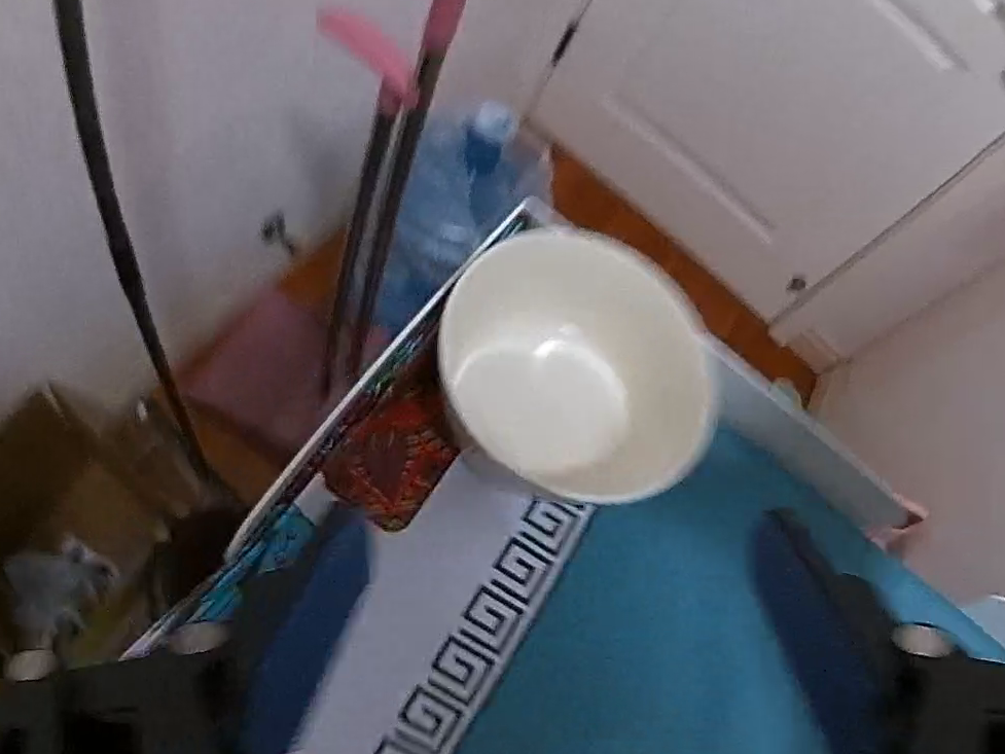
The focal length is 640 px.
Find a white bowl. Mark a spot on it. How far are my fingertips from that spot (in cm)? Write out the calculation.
Where the fingertips would meet: at (555, 537), depth ≈ 13.1 cm
White bowl: at (576, 365), depth ≈ 30.7 cm
Forward = object depth - fingertip depth = 30.7 - 13.1 = 17.6 cm
Right of the fingertips ≈ 1.0 cm
Down from the fingertips ≈ -3.8 cm
Total distance = √(forward² + right² + down²) = √(17.6² + 1.0² + (-3.8)²) = 18.0 cm
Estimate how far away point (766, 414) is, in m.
0.32
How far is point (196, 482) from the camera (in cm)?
88.1
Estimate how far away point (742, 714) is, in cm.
27.4
